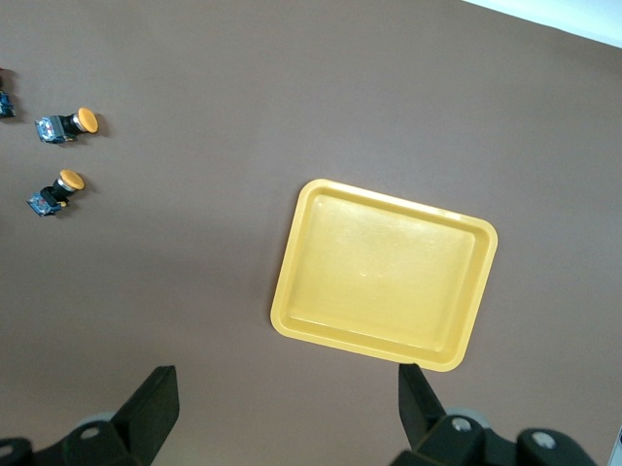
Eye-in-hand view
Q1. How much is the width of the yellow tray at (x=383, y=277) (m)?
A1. 0.335

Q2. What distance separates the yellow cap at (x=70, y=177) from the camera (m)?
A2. 0.581

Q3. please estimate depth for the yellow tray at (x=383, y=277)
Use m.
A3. 0.638

